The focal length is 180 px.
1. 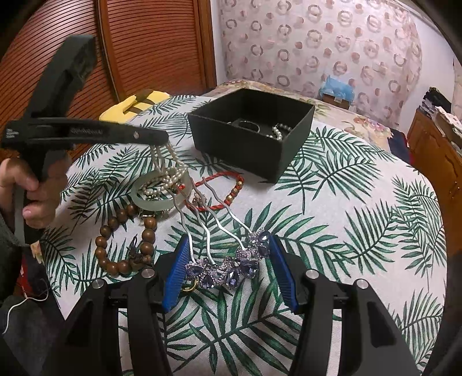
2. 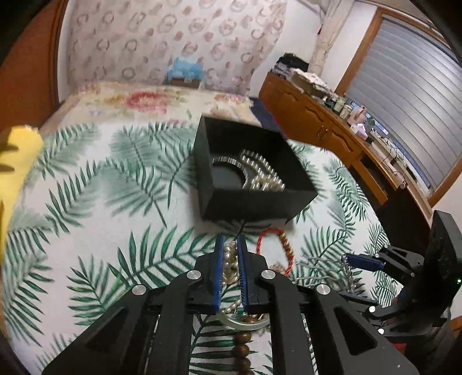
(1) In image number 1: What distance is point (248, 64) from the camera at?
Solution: 171 cm
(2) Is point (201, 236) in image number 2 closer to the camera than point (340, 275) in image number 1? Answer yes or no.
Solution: no
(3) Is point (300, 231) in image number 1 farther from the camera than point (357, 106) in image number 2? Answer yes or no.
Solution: no
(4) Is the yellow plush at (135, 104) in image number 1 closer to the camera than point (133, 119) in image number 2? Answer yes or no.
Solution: yes
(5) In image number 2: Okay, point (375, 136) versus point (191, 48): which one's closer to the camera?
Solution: point (375, 136)
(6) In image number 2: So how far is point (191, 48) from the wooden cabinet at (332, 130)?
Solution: 161 cm
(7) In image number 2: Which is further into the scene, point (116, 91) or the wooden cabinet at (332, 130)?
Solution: the wooden cabinet at (332, 130)
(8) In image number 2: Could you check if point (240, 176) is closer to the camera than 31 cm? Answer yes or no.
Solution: yes
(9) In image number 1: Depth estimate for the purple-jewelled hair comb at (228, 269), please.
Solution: 10 cm
